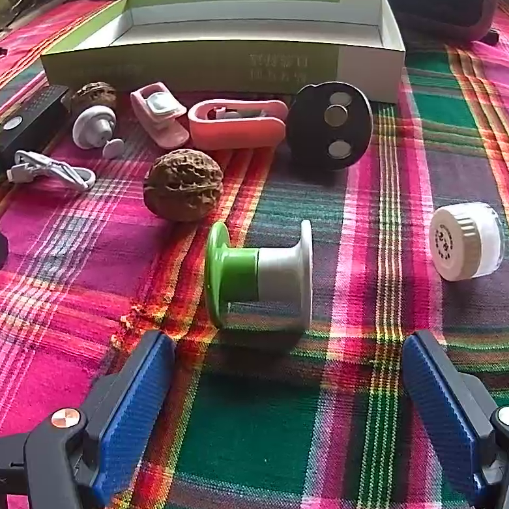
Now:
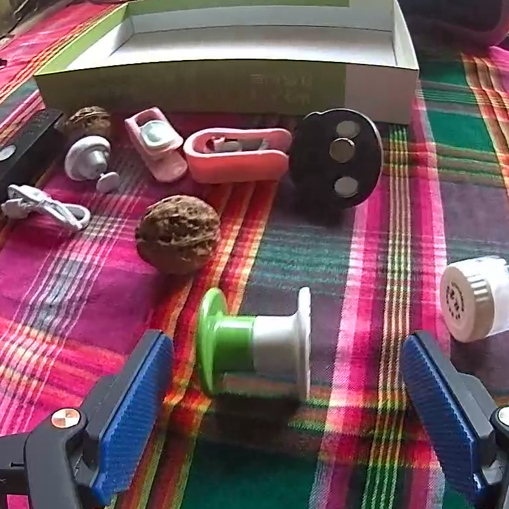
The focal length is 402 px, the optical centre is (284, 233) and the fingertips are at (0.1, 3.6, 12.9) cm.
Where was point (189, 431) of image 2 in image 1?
[193, 364]
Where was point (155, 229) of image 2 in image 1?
[164, 176]
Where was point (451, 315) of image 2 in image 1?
[441, 256]
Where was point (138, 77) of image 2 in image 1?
[141, 57]
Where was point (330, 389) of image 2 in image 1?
[329, 323]
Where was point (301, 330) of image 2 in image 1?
[304, 255]
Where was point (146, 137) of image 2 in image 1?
[152, 105]
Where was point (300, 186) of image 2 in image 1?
[296, 151]
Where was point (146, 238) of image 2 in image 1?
[154, 185]
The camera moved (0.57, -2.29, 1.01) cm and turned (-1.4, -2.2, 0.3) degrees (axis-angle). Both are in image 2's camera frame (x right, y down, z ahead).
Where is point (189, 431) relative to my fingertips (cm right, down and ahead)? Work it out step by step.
Same point in image 1: (193, 364)
Lens distortion: too large to triangulate
Estimated depth ≈ 11.2 cm
Right of the camera ≈ -3.0 cm
Down from the camera ≈ 6.1 cm
Offset = (right, down, depth) − fingertips = (-3.0, 6.1, 11.2) − (0.1, 3.6, 12.9) = (-3.1, 2.5, -1.7) cm
Is that point where the fingertips would close? no
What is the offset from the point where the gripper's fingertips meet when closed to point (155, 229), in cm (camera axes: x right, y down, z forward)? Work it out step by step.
Same point in image 1: (164, 176)
Lens distortion: small
Without the rotation = (164, 176) rotated by (1.4, 2.2, -0.3) degrees = (180, 167)
Shift in y = 167 − 229 = -62 px
Pixels from centre = 167 − 233 = -66 px
Depth = (focal length × move down − pixels from centre × move ahead) ÷ shift = (402 × (-2.29) − (-66) × 1.01) ÷ (-62) = (-920.58 − (-66.66)) ÷ (-62) = -853.92 ÷ (-62) = 13.8 cm
Right of the camera ≈ -4.6 cm
Down from the camera ≈ -0.2 cm
Offset = (right, down, depth) − fingertips = (-4.6, -0.2, 13.8) − (0.1, 3.6, 12.9) = (-4.7, -3.8, 0.9) cm
Is that point where the fingertips would close? no
